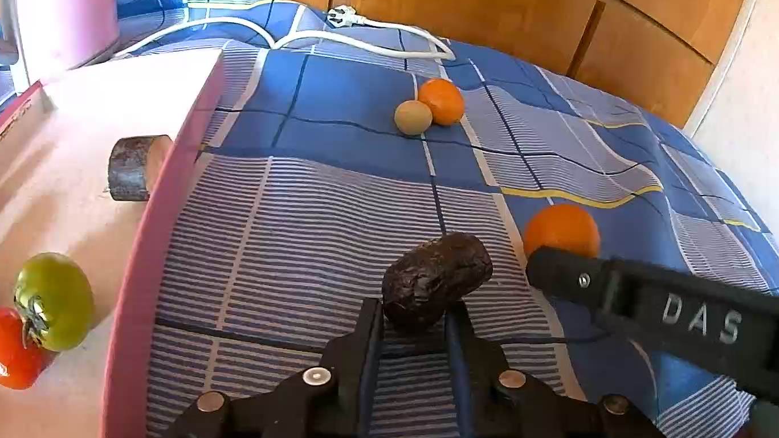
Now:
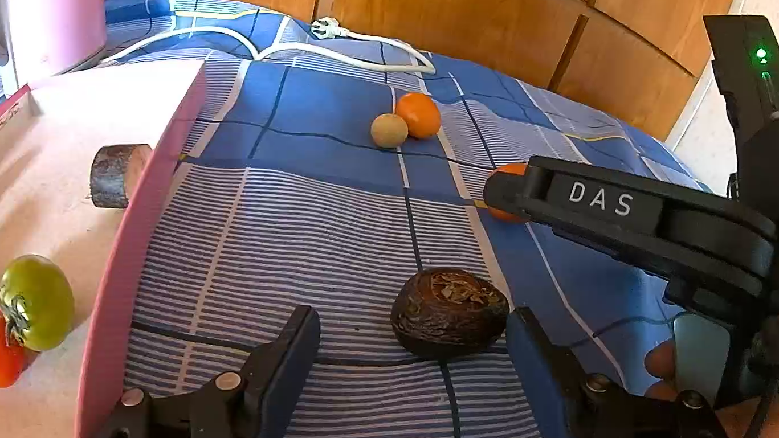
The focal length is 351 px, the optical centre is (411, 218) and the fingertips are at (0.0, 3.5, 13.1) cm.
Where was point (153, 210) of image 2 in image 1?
[174, 202]
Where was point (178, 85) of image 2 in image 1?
[195, 75]
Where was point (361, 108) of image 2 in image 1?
[383, 95]
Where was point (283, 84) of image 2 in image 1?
[303, 72]
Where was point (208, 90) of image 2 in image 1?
[226, 79]
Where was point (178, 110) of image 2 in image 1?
[197, 100]
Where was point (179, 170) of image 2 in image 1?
[200, 161]
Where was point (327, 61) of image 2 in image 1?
[346, 48]
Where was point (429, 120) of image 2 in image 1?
[452, 107]
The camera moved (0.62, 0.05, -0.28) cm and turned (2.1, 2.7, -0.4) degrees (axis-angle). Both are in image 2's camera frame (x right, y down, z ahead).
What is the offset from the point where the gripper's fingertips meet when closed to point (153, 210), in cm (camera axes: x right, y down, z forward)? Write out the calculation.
Same point in image 1: (174, 202)
Lens distortion: too large to triangulate
Estimated depth ≈ 12.3 cm
Right of the camera ≈ -11.3 cm
Down from the camera ≈ -0.4 cm
Offset = (right, down, depth) − fingertips = (-11.3, -0.4, 12.3) − (0.0, 3.5, 13.1) = (-11.3, -3.9, -0.8) cm
Would closing now pinch that exact spot? no
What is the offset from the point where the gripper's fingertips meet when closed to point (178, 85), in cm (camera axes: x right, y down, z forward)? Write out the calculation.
Same point in image 1: (195, 75)
Lens distortion: too large to triangulate
Estimated depth ≈ 19.3 cm
Right of the camera ≈ -16.4 cm
Down from the camera ≈ -9.4 cm
Offset = (right, down, depth) − fingertips = (-16.4, -9.4, 19.3) − (0.0, 3.5, 13.1) = (-16.4, -12.9, 6.2) cm
Would closing now pinch that exact spot? no
